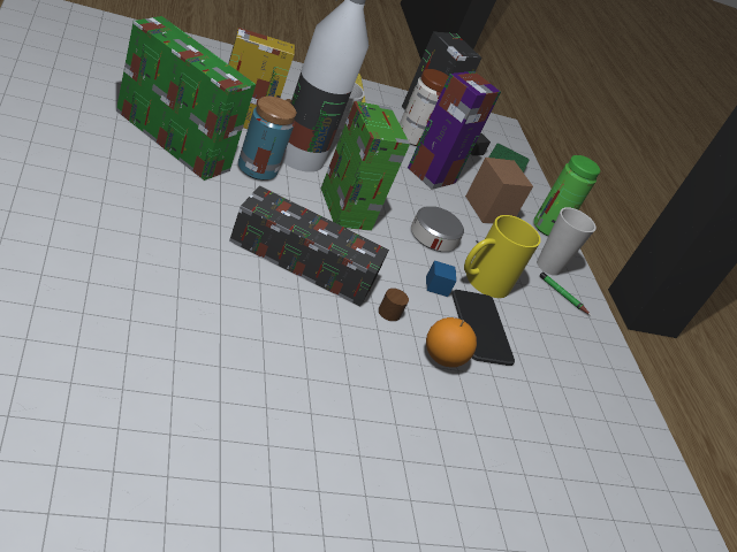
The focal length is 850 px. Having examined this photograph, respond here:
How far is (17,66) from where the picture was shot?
4.548 ft

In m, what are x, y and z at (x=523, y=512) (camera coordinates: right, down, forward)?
(0.189, 0.289, 1.041)

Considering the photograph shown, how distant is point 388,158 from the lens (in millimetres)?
1287

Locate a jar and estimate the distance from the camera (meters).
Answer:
(567, 191), 1.503 meters

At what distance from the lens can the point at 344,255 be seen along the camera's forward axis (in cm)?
119.3

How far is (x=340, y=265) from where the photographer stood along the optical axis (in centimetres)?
119.8

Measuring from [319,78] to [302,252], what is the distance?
308 mm

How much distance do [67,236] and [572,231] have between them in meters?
0.786

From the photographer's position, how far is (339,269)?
47.36 inches

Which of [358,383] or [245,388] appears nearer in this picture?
[245,388]

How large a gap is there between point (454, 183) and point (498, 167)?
4.38 inches

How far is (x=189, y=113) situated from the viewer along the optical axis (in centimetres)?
129.1

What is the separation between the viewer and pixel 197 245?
1205 mm

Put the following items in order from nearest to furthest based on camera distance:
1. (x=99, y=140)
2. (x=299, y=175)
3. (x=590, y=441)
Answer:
(x=590, y=441) < (x=99, y=140) < (x=299, y=175)

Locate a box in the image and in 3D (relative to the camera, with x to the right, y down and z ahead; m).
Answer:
(183, 97), at (-0.279, -0.270, 1.286)

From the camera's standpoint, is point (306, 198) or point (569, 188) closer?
point (306, 198)

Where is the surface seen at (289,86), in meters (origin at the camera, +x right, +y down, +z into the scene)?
(-0.153, -0.368, 1.655)

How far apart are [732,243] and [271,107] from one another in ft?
5.318

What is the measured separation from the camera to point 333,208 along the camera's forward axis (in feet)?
4.482
